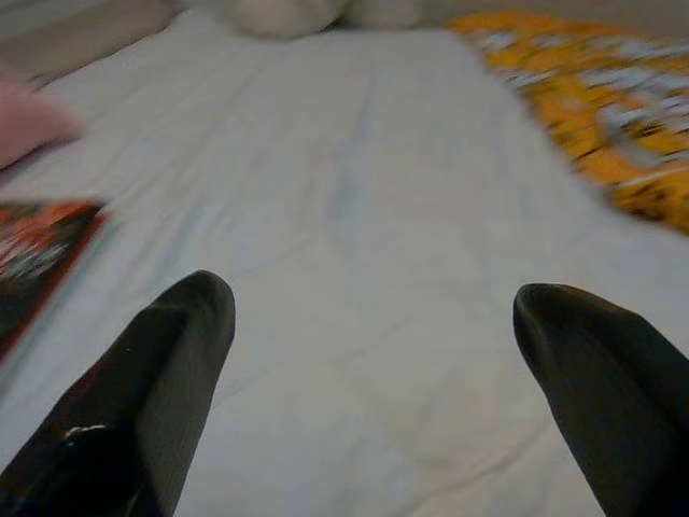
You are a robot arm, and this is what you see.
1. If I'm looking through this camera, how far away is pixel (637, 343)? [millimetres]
around 68 mm
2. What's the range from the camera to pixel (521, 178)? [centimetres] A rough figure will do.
around 49 cm
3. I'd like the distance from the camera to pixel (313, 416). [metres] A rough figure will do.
around 0.26 m
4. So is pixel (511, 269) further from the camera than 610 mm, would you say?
no
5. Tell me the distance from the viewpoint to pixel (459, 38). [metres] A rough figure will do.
around 0.99 m
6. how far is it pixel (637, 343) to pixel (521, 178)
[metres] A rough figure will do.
around 0.46 m
